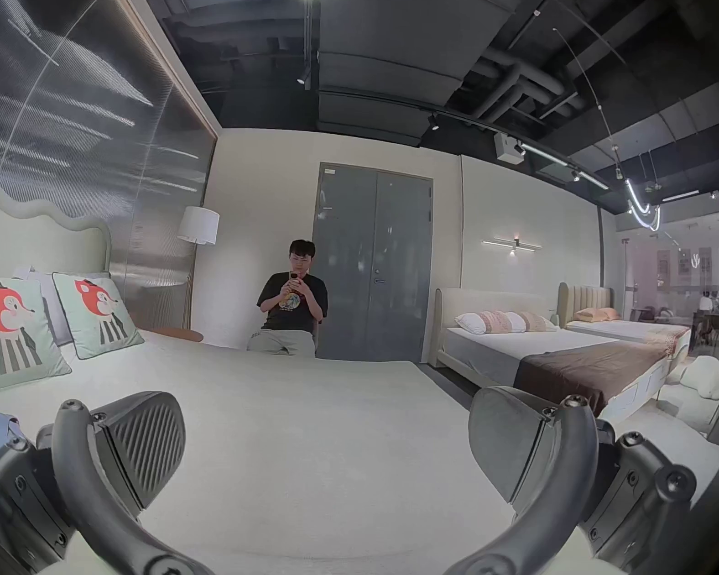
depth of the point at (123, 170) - 1188 millimeters
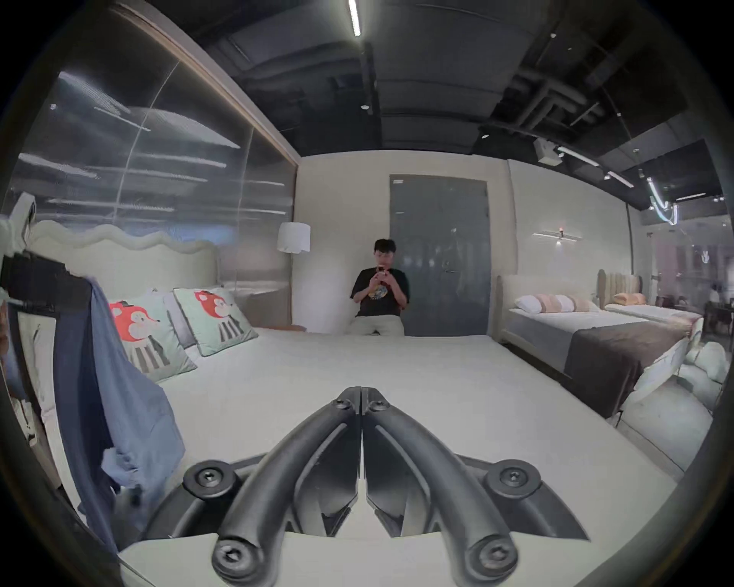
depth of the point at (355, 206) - 2878 millimeters
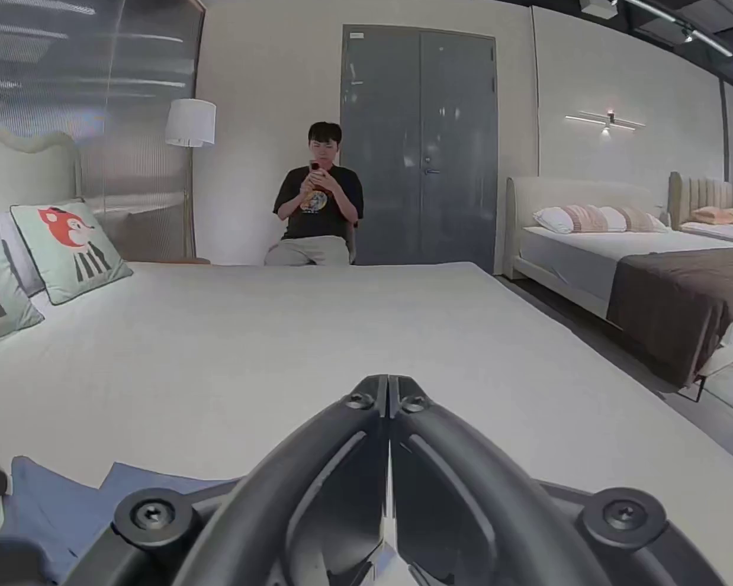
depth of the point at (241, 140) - 2656 millimeters
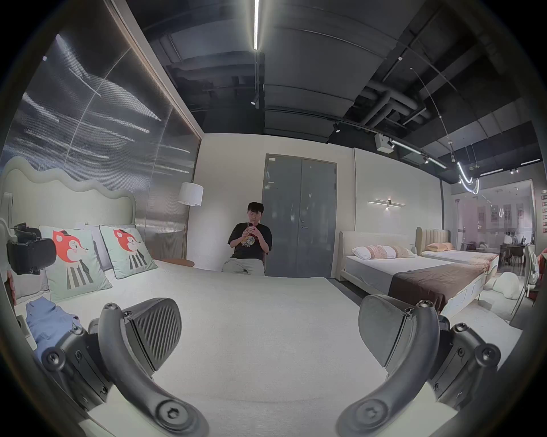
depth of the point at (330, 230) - 3017 millimeters
